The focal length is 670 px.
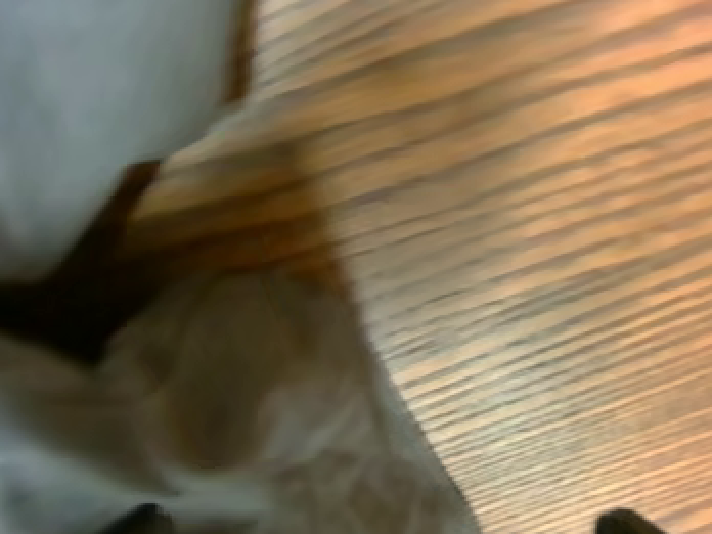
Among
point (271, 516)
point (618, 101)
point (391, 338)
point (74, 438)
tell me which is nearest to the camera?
point (74, 438)

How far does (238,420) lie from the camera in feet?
0.455

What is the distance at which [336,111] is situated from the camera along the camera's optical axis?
6.13 inches

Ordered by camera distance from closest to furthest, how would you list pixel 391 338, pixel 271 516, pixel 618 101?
pixel 271 516 < pixel 618 101 < pixel 391 338

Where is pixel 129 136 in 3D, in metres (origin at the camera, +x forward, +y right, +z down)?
(0.143, -0.047, -0.027)

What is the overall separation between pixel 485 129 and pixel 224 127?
61 mm

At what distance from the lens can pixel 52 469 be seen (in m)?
0.106

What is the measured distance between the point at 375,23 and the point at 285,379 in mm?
81

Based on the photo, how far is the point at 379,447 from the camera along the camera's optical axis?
17.2 centimetres

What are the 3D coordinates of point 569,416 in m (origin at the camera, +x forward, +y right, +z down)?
(0.189, 0.063, 0.044)

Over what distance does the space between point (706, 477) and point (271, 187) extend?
0.523 ft

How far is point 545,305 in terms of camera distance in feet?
0.576

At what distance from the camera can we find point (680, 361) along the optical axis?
0.183 m

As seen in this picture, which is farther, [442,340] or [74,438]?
[442,340]

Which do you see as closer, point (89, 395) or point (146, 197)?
point (89, 395)

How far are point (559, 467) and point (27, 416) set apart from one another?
149 millimetres

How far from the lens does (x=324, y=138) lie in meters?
0.158

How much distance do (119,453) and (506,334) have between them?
0.104 m

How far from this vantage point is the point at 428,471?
7.38 inches

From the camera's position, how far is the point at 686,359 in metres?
0.182

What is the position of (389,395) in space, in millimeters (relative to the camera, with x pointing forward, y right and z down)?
(181, 10, 36)

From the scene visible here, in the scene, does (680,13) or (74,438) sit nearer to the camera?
(74,438)

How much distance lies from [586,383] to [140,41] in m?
0.142
